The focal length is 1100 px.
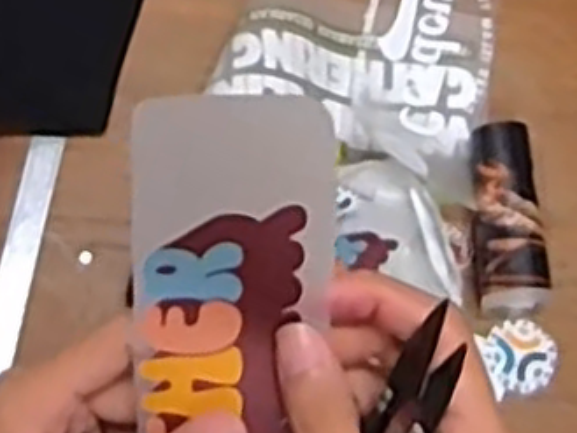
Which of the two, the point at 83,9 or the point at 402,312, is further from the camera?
the point at 83,9

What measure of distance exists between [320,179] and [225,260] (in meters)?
0.038

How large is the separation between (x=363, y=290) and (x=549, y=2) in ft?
2.169

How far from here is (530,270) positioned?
2.734 ft

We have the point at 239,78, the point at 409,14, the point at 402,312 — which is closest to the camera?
the point at 402,312

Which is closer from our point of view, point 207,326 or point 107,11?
point 207,326

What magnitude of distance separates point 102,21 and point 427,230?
303 millimetres

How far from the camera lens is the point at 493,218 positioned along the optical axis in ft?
2.733

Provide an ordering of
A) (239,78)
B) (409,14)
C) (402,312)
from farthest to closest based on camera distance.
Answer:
(409,14)
(239,78)
(402,312)

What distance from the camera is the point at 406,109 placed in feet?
2.915

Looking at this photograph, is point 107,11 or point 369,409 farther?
point 107,11

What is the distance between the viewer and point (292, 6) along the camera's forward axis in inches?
34.50

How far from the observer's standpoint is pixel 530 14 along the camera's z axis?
3.032 ft

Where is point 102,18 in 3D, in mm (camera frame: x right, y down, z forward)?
(-148, -158, 869)

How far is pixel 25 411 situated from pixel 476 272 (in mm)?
555

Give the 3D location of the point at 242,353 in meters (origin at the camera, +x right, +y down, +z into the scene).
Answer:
(-0.014, 0.042, 0.338)

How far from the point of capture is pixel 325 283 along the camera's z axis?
1.074ft

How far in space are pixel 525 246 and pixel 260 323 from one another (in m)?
0.527

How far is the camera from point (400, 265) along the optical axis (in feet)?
2.684

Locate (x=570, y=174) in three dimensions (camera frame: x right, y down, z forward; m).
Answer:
(0.224, -0.033, 0.896)

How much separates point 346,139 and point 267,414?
0.537 m

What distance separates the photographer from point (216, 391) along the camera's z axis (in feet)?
1.116

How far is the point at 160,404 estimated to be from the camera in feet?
1.111
